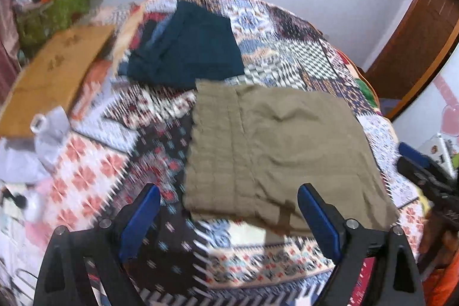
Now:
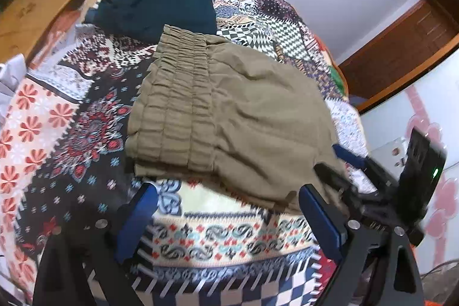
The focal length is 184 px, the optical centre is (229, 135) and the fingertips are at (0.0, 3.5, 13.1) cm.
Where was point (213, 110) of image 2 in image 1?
[251, 164]
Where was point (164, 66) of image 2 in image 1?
[205, 131]
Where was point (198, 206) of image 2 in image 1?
[244, 240]
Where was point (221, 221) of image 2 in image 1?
[262, 250]
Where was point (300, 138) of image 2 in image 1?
[333, 169]
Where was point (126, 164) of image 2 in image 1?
[182, 210]
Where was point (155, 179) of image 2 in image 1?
[207, 221]
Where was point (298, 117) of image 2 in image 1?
[329, 148]
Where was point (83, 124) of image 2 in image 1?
[137, 176]
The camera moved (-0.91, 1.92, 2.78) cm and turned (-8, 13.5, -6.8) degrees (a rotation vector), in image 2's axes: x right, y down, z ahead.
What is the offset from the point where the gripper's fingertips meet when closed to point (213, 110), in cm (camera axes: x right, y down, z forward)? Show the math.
Same point in image 1: (251, 164)
Lens distortion: small
With the camera's turn undone = (251, 164) rotated by (8, -13.5, 6.8) degrees = (205, 138)
Disparity in y = 138 − 110 = 28 px
Pixels from centre = 138 − 135 = 3 px
Depth = (focal length × move down − pixels from centre × move ahead) ÷ disparity = (184 × 1.92 − 3 × 2.78) ÷ 28 = (353.28 − 8.34) ÷ 28 = 344.94 ÷ 28 = 12.3 cm
Right of the camera = (x − centre x) × depth ÷ focal length = (213 − 229) × 12.3 ÷ 184 = -1.1 cm
Down from the camera = (y − centre y) × depth ÷ focal length = (110 − 135) × 12.3 ÷ 184 = -1.7 cm
Offset = (right, down, depth) − fingertips = (-1.1, -1.7, 12.3) − (0.0, 3.5, 13.1) = (-1.1, -5.2, -0.8) cm
Between the fingers? no
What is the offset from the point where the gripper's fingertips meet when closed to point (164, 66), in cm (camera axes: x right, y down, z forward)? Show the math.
Same point in image 1: (205, 131)
Lens distortion: too large to triangulate
Depth ≈ 12.7 cm
Right of the camera ≈ -4.9 cm
Down from the camera ≈ -5.3 cm
Offset = (right, down, depth) − fingertips = (-4.9, -5.3, 12.7) − (0.0, 3.5, 13.1) = (-4.9, -8.8, -0.4) cm
Between the fingers? no
